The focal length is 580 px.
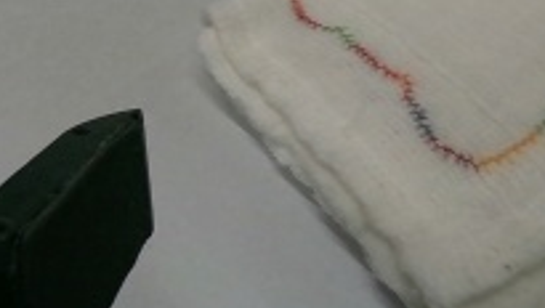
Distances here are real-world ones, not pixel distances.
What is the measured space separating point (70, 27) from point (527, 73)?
0.169 meters

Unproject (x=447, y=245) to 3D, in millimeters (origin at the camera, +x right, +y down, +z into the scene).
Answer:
(42, 22, 135)

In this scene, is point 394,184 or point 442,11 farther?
point 442,11

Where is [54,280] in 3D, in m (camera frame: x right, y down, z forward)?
(-0.025, 0.014, 0.071)

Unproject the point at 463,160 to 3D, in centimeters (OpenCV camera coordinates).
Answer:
(5.0, 0.2, 14.7)

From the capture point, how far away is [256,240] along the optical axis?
0.159 metres

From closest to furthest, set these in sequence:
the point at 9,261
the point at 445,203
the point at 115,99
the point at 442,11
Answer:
the point at 9,261 < the point at 445,203 < the point at 442,11 < the point at 115,99

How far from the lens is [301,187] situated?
165mm

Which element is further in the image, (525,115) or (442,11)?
(442,11)

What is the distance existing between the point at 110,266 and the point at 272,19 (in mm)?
116

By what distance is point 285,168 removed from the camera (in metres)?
0.169

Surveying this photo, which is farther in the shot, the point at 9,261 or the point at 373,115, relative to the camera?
the point at 373,115

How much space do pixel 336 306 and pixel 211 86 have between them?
0.086 m

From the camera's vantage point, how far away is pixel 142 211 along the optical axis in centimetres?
9.6

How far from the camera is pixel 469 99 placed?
15.5cm

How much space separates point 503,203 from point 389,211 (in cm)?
2.8

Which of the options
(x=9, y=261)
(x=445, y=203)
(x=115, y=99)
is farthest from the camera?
(x=115, y=99)

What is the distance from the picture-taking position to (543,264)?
0.130 m

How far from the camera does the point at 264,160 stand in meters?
0.173

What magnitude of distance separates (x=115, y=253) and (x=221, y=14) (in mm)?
120

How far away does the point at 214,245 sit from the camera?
6.33 inches

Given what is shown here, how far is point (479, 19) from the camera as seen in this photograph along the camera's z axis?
16.4 cm

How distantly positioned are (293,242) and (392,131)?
40mm
